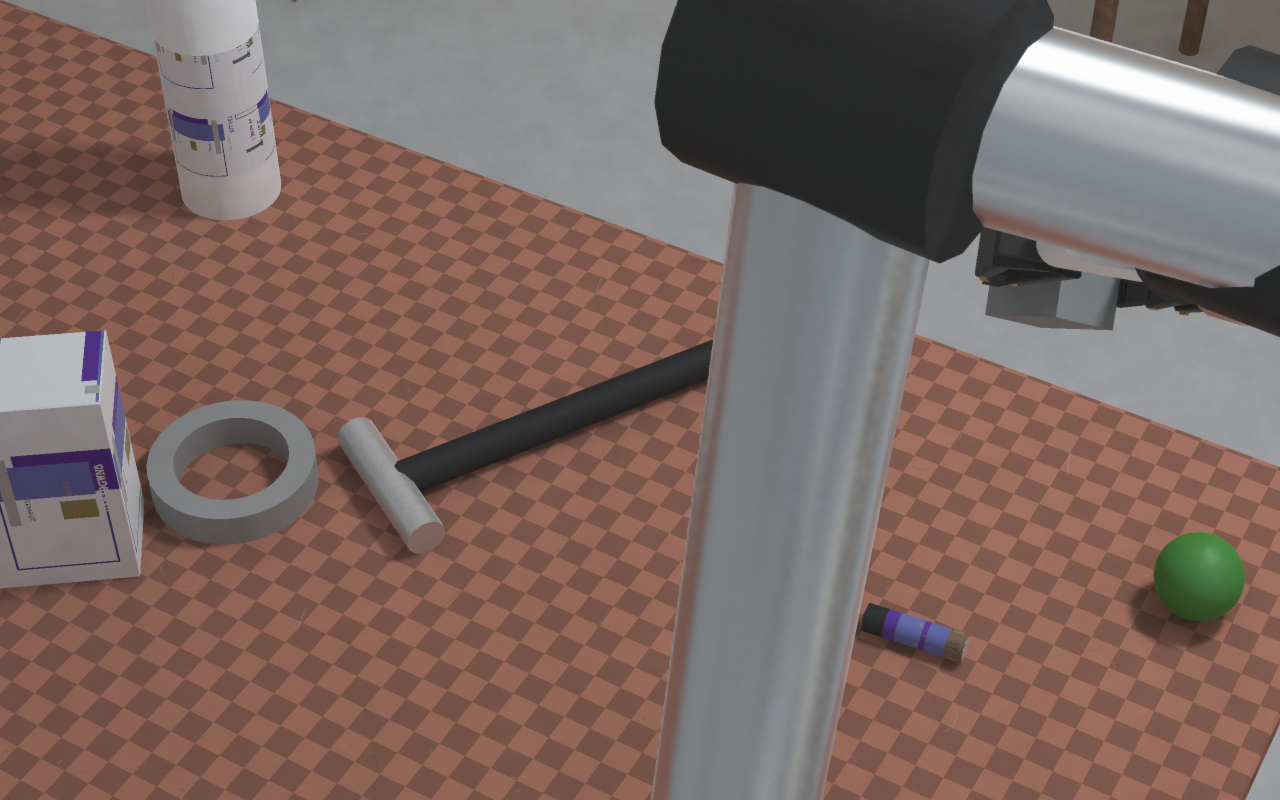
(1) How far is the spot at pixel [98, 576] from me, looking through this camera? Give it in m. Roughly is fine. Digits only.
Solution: 1.4
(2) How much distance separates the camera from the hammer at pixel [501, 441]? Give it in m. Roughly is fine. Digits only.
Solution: 1.5
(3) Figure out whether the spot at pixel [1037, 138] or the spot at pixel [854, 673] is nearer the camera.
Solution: spot at pixel [1037, 138]
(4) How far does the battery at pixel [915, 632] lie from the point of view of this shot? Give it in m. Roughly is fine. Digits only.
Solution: 1.4
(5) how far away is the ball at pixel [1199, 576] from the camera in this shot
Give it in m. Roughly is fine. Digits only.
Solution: 1.4
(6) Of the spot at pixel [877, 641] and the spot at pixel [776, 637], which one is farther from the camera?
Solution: spot at pixel [877, 641]
